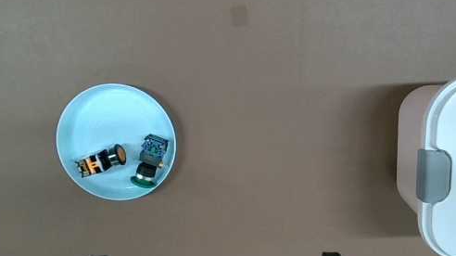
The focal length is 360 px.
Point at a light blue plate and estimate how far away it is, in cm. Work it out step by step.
Position in the image: (108, 115)
Edge pixels: (57, 141), (175, 141)
Apparent size = 175 − 57 = 118 px
Physical size ≈ 18.6 cm
Depth = focal length × physical size / apparent size = 360 × 18.6 / 118 = 56.7 cm
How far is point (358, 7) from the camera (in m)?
0.54
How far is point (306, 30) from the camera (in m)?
0.54
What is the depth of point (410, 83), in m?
0.56
